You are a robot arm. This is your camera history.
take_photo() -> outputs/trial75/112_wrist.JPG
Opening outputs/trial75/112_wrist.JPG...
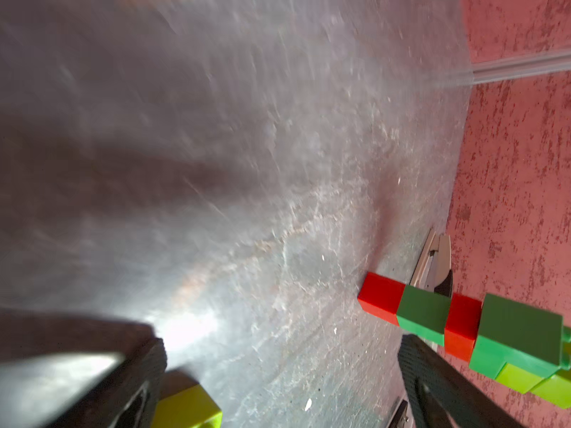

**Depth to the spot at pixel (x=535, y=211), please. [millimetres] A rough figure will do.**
approximately 570 millimetres

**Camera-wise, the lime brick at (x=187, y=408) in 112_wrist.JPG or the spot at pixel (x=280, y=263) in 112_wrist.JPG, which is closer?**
the lime brick at (x=187, y=408) in 112_wrist.JPG

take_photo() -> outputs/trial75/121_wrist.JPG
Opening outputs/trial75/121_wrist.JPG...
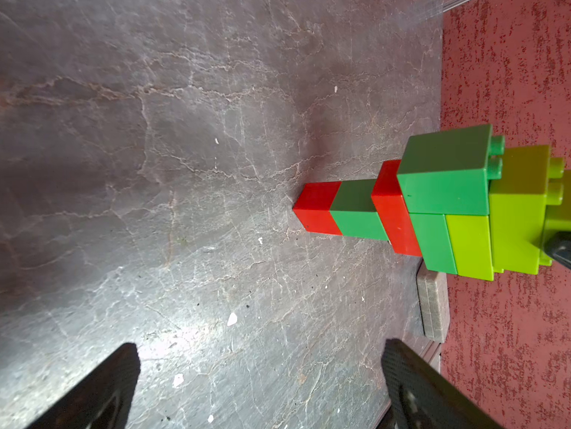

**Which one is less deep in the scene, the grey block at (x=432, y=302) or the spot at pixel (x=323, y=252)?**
the spot at pixel (x=323, y=252)

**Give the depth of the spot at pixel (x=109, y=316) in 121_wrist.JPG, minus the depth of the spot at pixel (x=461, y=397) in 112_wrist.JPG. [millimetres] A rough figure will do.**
57 millimetres

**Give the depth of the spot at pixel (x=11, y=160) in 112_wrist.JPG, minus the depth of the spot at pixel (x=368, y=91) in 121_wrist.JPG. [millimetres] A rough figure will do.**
-278 millimetres

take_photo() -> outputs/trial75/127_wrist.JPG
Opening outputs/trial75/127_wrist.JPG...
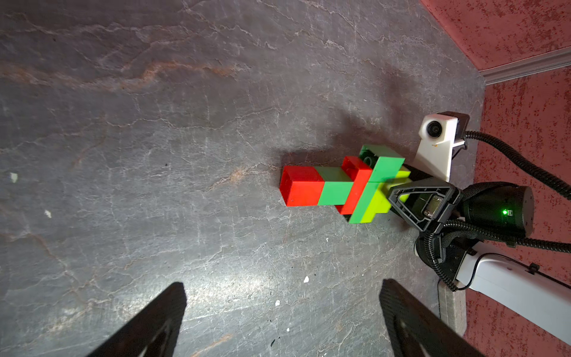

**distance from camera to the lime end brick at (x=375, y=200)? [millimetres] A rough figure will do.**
approximately 254 millimetres

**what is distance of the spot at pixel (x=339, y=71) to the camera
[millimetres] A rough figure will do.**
approximately 286 millimetres

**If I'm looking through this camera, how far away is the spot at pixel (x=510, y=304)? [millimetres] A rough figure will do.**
approximately 263 millimetres

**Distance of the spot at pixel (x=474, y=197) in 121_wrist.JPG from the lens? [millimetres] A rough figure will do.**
approximately 138 millimetres

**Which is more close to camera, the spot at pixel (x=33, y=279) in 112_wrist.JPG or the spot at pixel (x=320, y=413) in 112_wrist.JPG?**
the spot at pixel (x=33, y=279) in 112_wrist.JPG

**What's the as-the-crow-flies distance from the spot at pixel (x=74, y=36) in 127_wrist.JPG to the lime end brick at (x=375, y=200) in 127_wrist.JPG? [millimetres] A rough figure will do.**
approximately 316 millimetres

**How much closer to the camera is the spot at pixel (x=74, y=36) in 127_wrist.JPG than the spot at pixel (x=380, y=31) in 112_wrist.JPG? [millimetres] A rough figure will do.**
53 millimetres

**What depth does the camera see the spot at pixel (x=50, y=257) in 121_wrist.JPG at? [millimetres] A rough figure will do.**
approximately 104 millimetres

